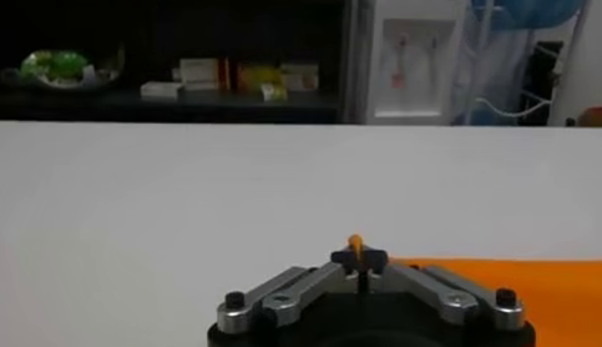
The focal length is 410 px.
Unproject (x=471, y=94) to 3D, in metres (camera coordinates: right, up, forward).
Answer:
(0.642, 0.296, 1.486)

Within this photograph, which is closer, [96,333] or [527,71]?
[96,333]

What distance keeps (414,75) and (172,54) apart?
0.923 metres

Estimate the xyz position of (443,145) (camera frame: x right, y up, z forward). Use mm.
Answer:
(160, 31, 450)

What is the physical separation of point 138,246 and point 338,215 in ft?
0.498

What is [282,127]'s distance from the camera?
0.485 m

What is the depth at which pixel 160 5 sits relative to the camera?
1.523m

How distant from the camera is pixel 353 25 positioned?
4.735 feet

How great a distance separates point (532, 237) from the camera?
31.1cm

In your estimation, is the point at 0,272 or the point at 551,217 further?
the point at 551,217

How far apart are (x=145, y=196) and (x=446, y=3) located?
1150 millimetres

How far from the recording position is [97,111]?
59.49 inches

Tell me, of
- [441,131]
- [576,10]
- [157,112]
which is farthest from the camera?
[157,112]

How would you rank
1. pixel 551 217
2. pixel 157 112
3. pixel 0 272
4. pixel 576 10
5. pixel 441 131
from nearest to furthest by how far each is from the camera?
pixel 0 272 < pixel 551 217 < pixel 441 131 < pixel 576 10 < pixel 157 112

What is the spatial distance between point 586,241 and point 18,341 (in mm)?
388

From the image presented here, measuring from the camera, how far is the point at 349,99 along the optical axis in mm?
1556

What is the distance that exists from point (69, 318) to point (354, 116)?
1327 mm

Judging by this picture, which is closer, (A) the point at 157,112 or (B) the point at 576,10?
(B) the point at 576,10

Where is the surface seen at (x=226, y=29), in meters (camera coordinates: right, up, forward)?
(-0.281, 0.546, 1.569)

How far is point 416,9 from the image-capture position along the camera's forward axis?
1202mm

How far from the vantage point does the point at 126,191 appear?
0.370 m

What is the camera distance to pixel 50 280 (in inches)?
11.02

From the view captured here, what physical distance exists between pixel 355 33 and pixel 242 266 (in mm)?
1294
